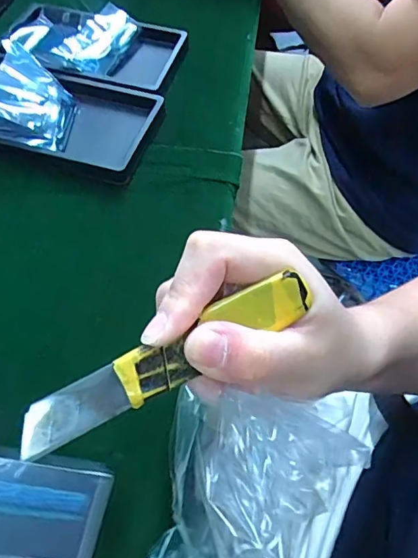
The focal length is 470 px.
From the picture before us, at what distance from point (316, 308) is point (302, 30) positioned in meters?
0.377

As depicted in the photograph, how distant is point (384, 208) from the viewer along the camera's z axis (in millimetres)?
668

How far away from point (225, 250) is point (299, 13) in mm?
380

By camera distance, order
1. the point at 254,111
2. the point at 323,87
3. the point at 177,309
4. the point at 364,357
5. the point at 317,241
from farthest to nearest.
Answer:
the point at 254,111, the point at 317,241, the point at 323,87, the point at 364,357, the point at 177,309

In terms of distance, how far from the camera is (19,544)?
167 mm

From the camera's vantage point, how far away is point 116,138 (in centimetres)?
35.6

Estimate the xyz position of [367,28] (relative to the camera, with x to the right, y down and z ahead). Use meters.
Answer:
(0.135, -0.214, 0.389)

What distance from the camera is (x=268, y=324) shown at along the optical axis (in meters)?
0.184

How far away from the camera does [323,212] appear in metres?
0.664

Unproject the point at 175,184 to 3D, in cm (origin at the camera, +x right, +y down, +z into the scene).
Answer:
(-2.5, -7.1, 34.8)

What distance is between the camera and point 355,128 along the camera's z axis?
1.979ft

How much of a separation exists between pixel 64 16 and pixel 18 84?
125mm

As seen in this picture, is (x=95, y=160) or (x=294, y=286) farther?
(x=95, y=160)

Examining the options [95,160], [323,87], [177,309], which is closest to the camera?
[177,309]

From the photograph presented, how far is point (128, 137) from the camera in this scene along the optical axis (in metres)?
0.358

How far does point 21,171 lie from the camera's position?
34.0cm

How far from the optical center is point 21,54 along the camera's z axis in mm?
358

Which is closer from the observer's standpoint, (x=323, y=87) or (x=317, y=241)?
(x=323, y=87)

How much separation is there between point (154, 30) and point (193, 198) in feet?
0.630

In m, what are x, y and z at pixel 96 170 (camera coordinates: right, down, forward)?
(-0.081, -0.078, 0.335)

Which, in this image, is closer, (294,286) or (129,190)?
(294,286)

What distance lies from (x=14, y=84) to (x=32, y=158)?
2.64 inches

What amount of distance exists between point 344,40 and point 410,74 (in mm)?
75
